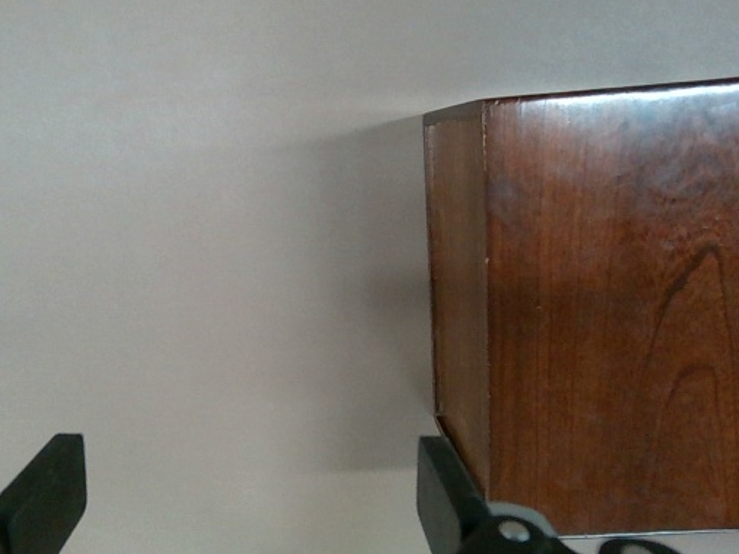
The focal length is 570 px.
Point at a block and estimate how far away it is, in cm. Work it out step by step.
Pixel: (589, 212)
Edge pixels: (586, 92), (602, 532)
Span in pixels = √((602 - 586)² + (532 - 92)²) = 440 px
Physical span ≈ 33.7 cm
Depth = focal length × physical span / span in pixels = 570 × 33.7 / 440 = 43.7 cm
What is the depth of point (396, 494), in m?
0.677
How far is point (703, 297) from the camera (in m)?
0.407
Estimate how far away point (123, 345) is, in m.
0.657
